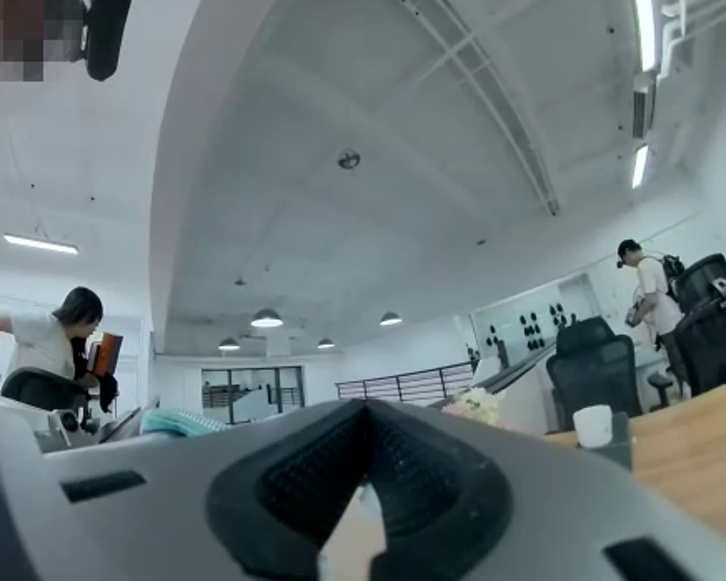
For this image, determine the depth of point [277, 223]. Measure in meters. A rough figure will do. Leave out the unit.
3.8
Is point [252, 200] more distant from the camera than 7.4 meters? Reply YES or NO.
NO
delta depth point [470, 213] vs point [375, 77] in meters? A rough figure will do. Leave out the unit.
2.4
Point [255, 238] and point [377, 102]: which one is nearer to the camera?
point [377, 102]
For the log: distance between point [255, 238] and point [250, 74] in meters? A rough figure will do. Leave out the unit.
2.7
